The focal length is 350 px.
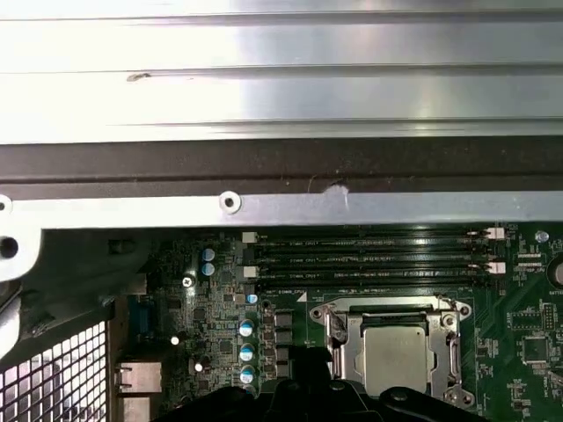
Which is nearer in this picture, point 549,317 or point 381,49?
point 549,317

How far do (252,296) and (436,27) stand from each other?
0.766 feet

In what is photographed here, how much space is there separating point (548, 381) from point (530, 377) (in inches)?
0.47

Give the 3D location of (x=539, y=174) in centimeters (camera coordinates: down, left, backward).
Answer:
(-0.9, -5.6, -7.4)

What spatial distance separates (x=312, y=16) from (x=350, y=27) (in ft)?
0.096

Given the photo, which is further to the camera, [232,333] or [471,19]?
[471,19]

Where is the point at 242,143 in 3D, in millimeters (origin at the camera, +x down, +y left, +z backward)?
(-15, 8, -74)

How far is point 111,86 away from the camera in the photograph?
25.9cm

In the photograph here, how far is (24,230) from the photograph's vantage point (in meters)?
0.076

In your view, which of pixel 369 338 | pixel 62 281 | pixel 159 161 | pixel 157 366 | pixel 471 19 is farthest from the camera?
pixel 471 19

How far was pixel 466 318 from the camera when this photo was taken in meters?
0.221

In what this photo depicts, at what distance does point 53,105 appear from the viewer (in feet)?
0.837

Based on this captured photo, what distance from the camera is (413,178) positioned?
0.245 ft

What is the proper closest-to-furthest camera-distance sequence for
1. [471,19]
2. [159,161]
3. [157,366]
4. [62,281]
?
[159,161] → [62,281] → [157,366] → [471,19]

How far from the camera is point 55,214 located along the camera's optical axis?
0.075 m

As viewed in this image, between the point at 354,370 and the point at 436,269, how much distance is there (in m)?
0.081

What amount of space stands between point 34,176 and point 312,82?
21.7 centimetres

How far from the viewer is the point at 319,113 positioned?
0.845ft

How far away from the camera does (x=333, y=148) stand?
73mm

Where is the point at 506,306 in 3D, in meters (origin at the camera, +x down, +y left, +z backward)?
(0.058, -0.144, -0.221)

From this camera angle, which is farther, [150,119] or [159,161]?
[150,119]

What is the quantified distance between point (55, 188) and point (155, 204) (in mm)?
22

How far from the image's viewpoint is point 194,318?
220 millimetres
